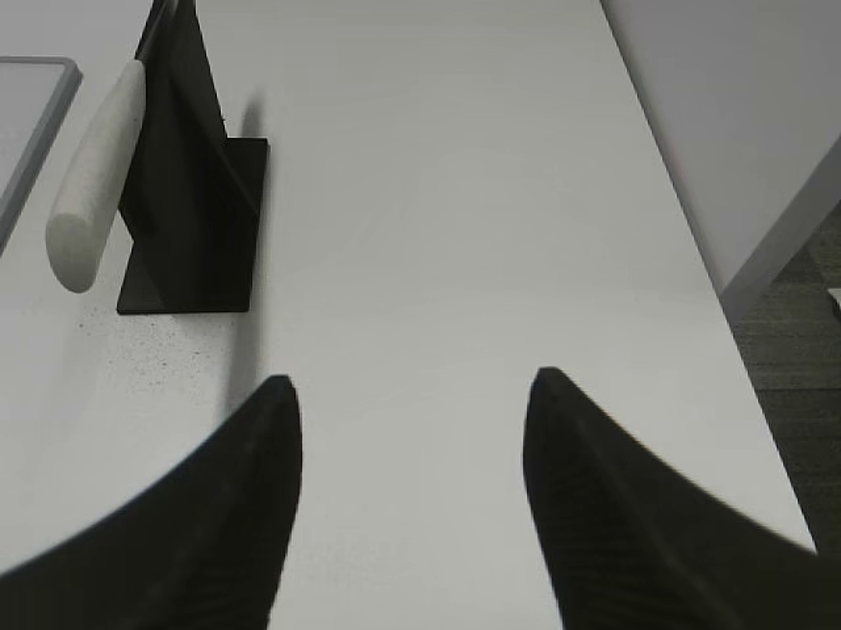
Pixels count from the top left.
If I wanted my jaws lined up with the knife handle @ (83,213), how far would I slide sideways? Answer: Left 13 centimeters
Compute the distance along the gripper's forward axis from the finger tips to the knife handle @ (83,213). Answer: Approx. 14 centimeters
